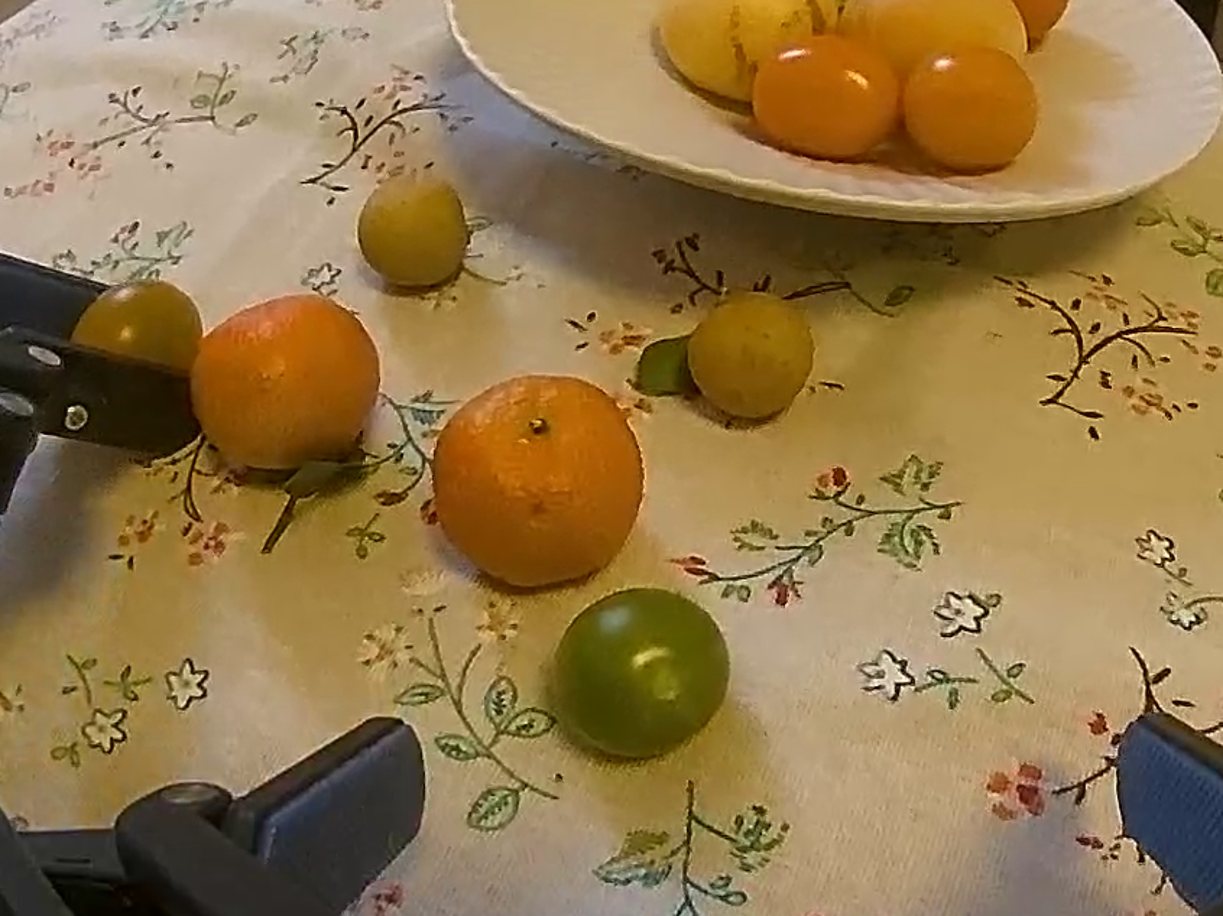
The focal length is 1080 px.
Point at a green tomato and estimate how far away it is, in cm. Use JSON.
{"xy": [638, 673], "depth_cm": 16.3}
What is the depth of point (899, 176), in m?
0.249
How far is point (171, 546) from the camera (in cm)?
19.1
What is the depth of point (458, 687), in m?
0.180
